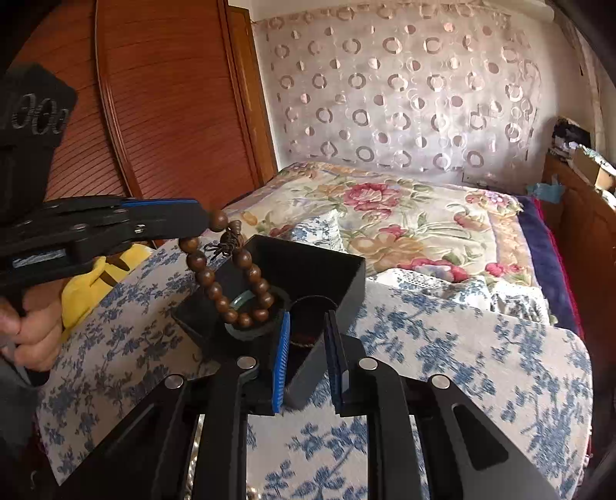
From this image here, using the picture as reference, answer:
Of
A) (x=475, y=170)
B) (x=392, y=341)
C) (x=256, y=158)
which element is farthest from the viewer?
(x=475, y=170)

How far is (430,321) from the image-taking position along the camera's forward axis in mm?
198

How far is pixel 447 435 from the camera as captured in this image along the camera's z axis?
43 millimetres

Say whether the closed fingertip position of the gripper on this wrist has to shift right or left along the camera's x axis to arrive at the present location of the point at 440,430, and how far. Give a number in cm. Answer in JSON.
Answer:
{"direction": "right", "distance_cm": 3.8}

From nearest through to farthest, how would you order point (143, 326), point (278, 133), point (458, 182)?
point (143, 326)
point (458, 182)
point (278, 133)

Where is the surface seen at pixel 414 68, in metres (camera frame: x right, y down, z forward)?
(0.791, -1.405, 1.180)

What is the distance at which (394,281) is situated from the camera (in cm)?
57.7

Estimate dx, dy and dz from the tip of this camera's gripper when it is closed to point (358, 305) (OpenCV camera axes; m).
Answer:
(0.047, 0.006, 0.084)

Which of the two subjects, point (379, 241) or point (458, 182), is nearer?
point (379, 241)

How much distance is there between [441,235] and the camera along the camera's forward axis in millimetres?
744

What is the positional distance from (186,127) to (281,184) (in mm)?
566

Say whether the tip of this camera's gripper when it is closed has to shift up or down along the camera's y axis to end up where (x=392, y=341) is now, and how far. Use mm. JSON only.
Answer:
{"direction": "down", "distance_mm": 36}

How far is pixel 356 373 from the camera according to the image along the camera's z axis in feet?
0.247

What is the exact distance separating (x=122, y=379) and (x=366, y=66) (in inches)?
82.61

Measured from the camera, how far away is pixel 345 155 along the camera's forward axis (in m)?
1.926

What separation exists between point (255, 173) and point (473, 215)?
1.169 m

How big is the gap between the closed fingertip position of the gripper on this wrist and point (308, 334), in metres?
0.076

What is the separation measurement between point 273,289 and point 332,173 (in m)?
1.158

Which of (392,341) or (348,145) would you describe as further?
(348,145)

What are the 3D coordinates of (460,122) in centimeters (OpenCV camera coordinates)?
(114.8, -102.7, 127.7)

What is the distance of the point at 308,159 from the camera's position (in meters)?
2.112

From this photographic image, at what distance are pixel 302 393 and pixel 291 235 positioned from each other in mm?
600

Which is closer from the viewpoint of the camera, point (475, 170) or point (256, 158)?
point (256, 158)

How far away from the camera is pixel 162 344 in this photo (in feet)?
0.726

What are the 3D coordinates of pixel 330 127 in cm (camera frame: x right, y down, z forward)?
(20.4, -114.0, 181.6)

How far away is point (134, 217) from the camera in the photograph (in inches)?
3.50

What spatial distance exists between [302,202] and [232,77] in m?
0.794
